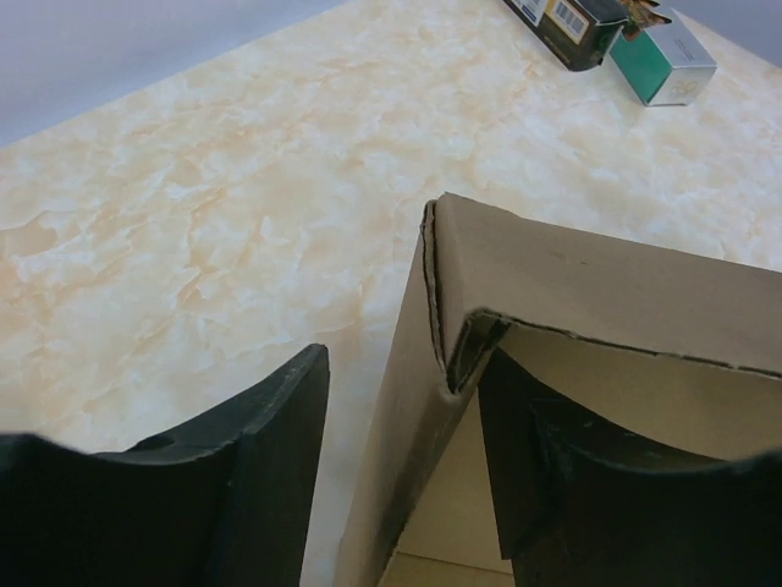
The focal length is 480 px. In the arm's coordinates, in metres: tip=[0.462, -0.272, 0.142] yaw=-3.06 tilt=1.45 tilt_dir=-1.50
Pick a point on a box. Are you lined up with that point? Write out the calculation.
Box: pixel (666, 66)
Going straight down, the gripper lands at: (376, 455)
Gap right in the image ≈ 0.235 m
Gap up in the image ≈ 0.320 m
Image right, in the arm's axes = (cos(yaw), sin(yaw)) = (cos(-3.06), sin(-3.06)) = (-0.997, -0.082)
Image up, in the arm's axes = (-sin(yaw), cos(yaw)) = (0.082, -0.997)
Move = gap right × image right + gap up × image up = 0.235 × (-0.997, -0.082) + 0.320 × (0.082, -0.997) = (-0.208, -0.338) m
New position = tip + move = (0.462, -0.272) + (-0.208, -0.338) = (0.254, -0.610) m
Length of the move = √((-0.208)² + (-0.338)²) = 0.397 m
Lined up (within 0.02 m)? 0.397 ≥ 0.02, so no
